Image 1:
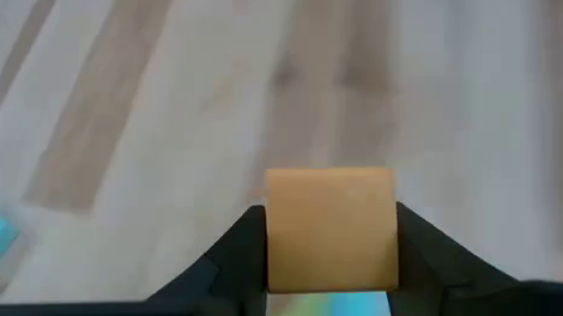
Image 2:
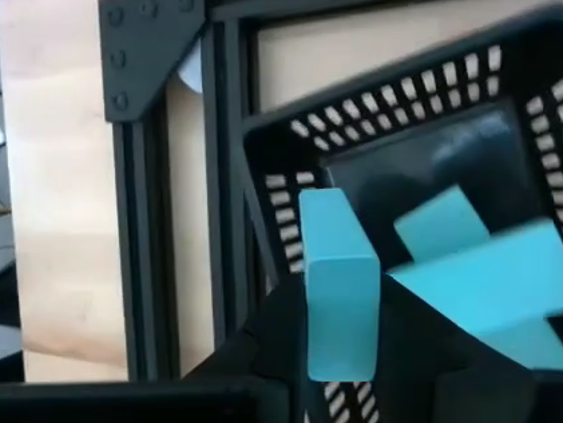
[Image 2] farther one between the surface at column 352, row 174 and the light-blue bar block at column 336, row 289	the surface at column 352, row 174
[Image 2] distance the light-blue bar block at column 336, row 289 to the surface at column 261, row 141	0.093 meters
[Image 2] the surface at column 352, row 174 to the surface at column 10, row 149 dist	0.227 meters
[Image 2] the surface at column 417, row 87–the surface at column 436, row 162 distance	0.041 meters
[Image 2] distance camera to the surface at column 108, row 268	0.257 meters
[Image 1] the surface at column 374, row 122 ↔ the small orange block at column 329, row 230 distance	0.170 meters
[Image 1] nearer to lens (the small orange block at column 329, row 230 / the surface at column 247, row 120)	the small orange block at column 329, row 230
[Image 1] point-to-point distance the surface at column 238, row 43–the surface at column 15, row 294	0.206 meters
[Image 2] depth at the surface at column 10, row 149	0.283 meters
